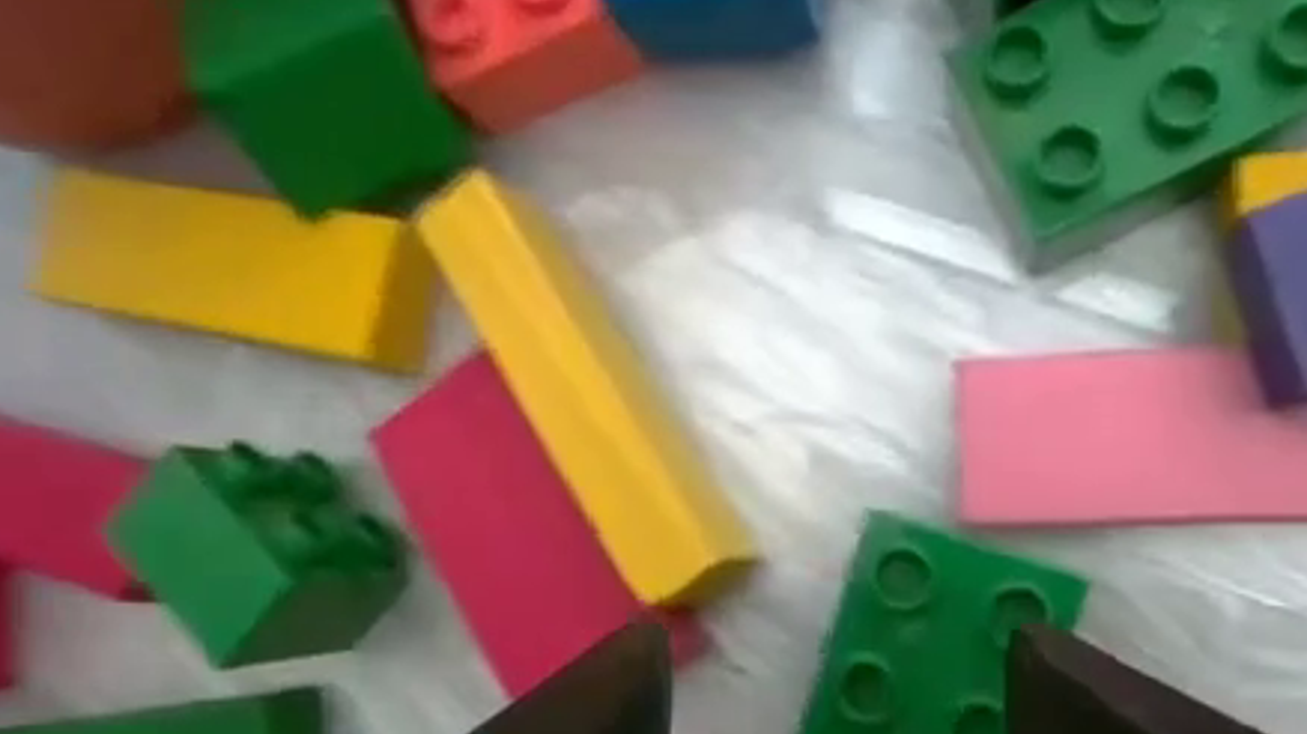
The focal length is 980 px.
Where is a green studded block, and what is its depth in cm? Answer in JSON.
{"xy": [270, 568], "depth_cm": 14.8}
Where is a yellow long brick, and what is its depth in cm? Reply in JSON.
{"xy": [660, 514], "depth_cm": 14.2}
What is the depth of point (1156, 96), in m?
0.128
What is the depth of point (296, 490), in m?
0.166
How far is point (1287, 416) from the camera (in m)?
0.131
